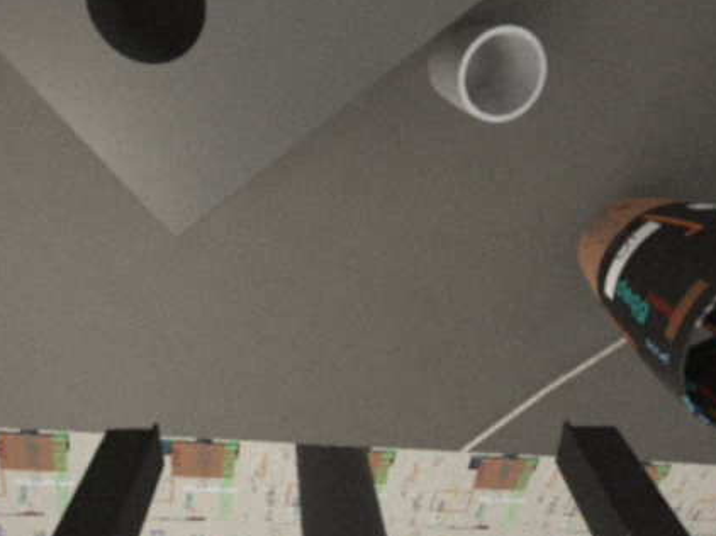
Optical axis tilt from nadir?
24 degrees

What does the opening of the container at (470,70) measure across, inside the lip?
2.6 cm

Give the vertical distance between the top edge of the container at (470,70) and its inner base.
4.3 cm

